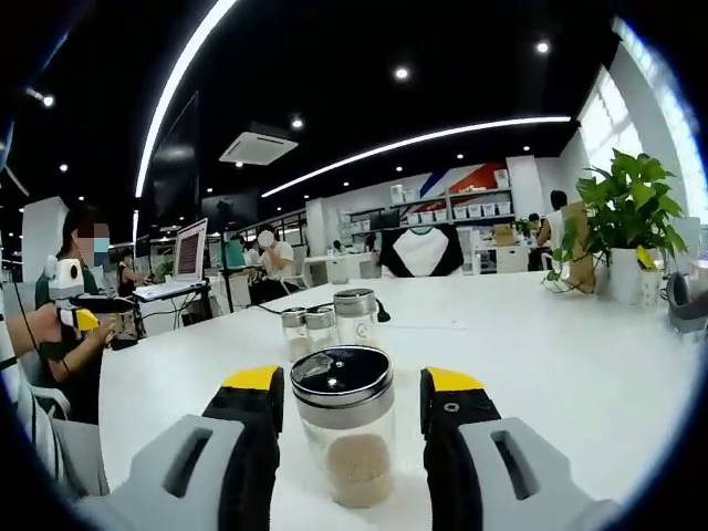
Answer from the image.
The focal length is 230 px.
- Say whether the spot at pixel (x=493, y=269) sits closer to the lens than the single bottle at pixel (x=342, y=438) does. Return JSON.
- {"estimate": false}
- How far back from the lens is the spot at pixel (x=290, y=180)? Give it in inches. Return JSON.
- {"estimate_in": 185.9}
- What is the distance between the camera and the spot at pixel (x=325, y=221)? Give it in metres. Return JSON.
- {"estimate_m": 5.792}
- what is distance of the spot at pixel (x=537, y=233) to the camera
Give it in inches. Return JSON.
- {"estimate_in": 85.5}
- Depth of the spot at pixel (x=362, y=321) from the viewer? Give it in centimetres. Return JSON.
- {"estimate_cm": 27.8}
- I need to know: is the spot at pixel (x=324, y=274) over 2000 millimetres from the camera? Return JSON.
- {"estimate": true}
